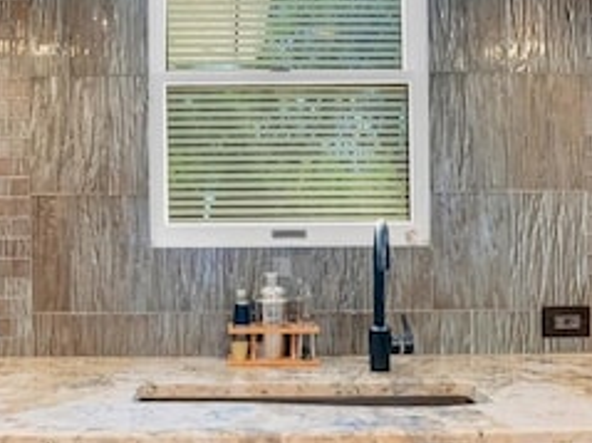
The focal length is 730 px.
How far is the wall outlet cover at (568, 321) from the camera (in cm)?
214.6
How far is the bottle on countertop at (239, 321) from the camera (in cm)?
206.2
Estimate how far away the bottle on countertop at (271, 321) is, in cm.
204.3
